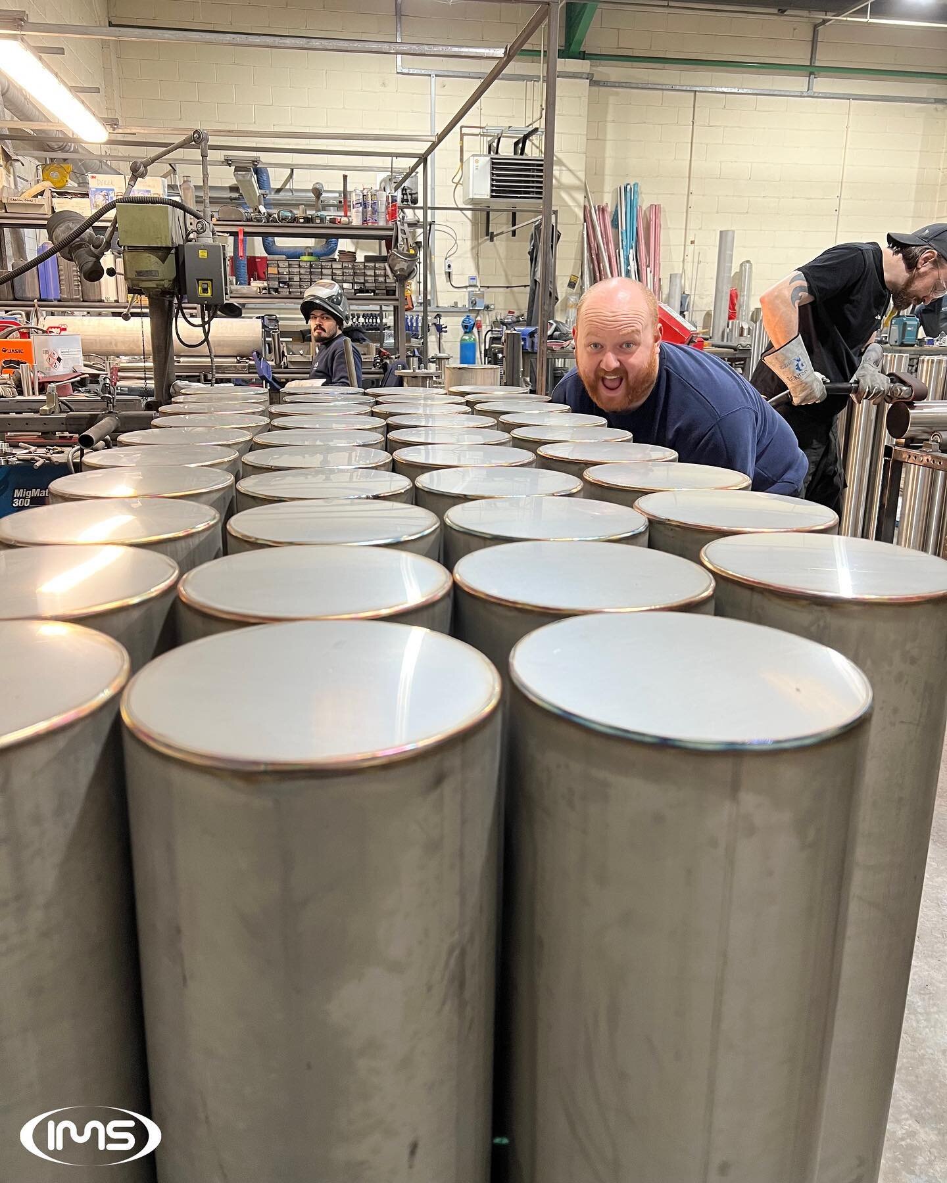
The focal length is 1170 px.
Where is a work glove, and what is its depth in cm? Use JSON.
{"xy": [797, 372], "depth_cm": 364.9}
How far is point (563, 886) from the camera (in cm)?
135.2
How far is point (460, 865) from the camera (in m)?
1.336
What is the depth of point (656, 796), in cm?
130.5
